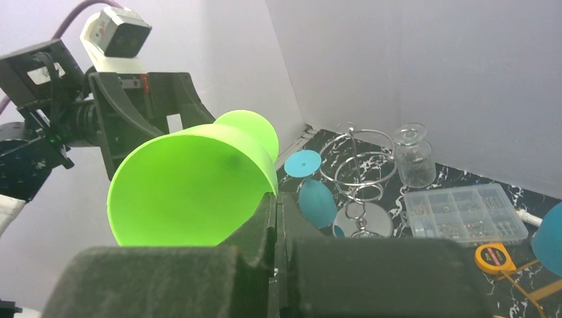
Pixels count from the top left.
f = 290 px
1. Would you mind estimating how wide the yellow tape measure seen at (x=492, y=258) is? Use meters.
0.060 m wide.
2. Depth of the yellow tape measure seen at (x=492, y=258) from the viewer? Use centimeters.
54.5 cm, roughly.
